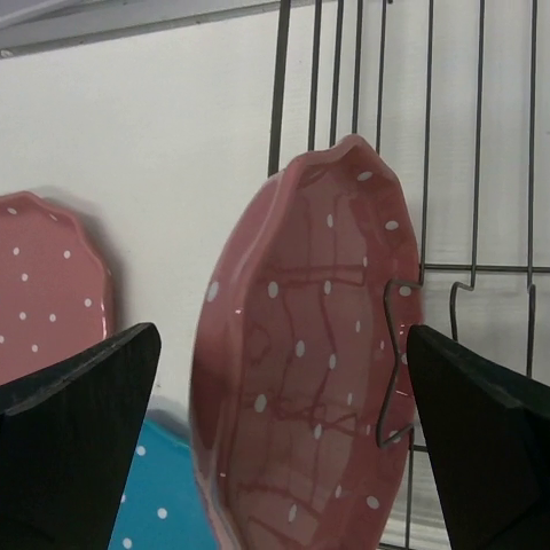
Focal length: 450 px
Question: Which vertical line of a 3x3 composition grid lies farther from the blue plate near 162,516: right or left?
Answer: Right

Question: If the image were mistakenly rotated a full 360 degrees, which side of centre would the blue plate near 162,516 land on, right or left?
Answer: Left

